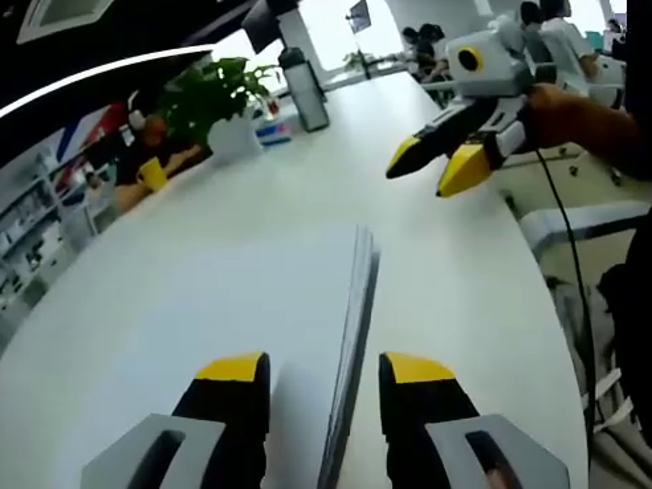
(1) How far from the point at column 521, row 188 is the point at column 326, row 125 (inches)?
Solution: around 54.7 inches
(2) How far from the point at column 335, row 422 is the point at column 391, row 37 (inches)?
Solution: around 205.9 inches
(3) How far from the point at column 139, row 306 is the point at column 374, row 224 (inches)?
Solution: around 11.3 inches
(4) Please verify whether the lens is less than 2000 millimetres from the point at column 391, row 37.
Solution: no
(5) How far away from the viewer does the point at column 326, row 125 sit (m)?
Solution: around 0.678 metres
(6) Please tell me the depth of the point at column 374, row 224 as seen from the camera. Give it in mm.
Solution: around 251 millimetres
